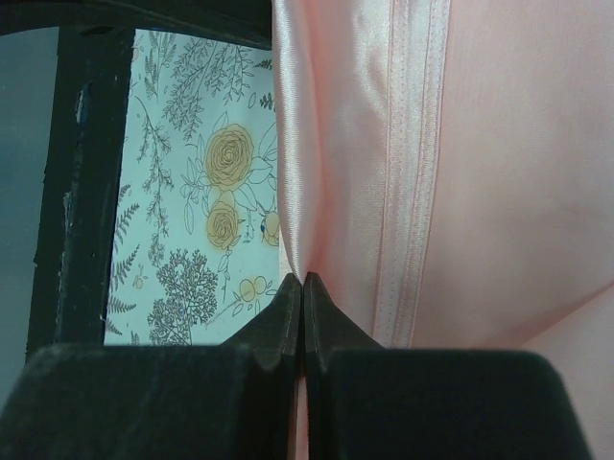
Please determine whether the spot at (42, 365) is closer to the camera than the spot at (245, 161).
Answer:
yes
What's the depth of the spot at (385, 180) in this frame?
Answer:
163 mm
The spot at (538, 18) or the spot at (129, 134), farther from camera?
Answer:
the spot at (129, 134)
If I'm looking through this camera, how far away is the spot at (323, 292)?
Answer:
119 mm
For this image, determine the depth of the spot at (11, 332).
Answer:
383 mm
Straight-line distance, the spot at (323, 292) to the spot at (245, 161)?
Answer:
123 mm
